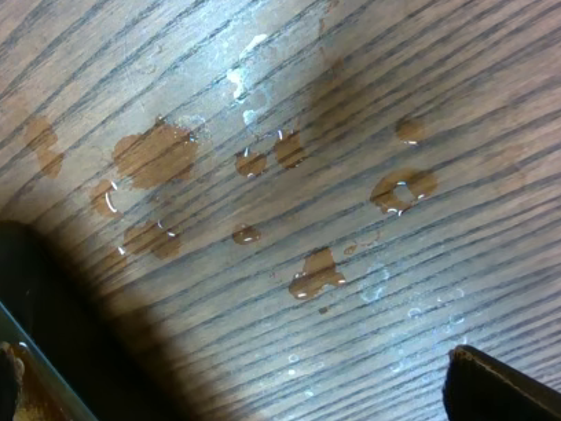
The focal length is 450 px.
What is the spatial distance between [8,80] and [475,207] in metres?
0.17

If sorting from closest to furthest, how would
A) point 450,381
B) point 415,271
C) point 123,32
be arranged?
point 450,381 → point 123,32 → point 415,271

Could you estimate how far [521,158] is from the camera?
15.3cm

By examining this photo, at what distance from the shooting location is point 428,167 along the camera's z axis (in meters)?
0.15

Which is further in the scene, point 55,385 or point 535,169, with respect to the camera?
point 55,385

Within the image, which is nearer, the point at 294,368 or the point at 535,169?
the point at 535,169

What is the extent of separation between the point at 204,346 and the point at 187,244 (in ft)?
0.15

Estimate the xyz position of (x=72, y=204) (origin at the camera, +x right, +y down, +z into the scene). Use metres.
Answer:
(-0.078, -0.002, 0.160)

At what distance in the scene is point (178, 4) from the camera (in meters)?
0.14

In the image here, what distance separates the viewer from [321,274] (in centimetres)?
16.7

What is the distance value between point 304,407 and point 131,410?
0.231 feet

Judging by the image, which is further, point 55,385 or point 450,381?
point 55,385

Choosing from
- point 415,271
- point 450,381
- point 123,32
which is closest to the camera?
point 450,381

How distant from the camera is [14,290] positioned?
0.435 feet

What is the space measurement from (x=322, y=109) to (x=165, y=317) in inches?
3.92

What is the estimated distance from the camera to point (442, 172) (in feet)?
0.51

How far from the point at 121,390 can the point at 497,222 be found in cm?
14.6

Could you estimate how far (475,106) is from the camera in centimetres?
14.8

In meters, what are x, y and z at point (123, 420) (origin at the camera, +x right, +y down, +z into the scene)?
(-0.055, 0.073, 0.149)

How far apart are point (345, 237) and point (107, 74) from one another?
100 mm

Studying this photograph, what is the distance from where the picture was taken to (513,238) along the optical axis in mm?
162

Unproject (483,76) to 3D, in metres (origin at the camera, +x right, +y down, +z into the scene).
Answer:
(0.062, -0.042, 0.145)

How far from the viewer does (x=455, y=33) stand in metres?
0.14
